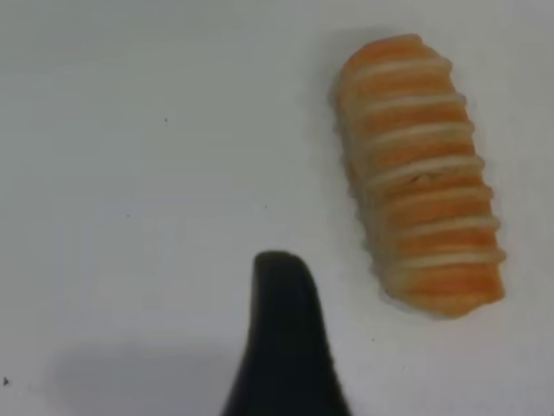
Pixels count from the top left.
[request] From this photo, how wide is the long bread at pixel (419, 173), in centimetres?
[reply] 6.7 centimetres
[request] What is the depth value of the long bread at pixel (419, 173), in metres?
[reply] 0.426 metres
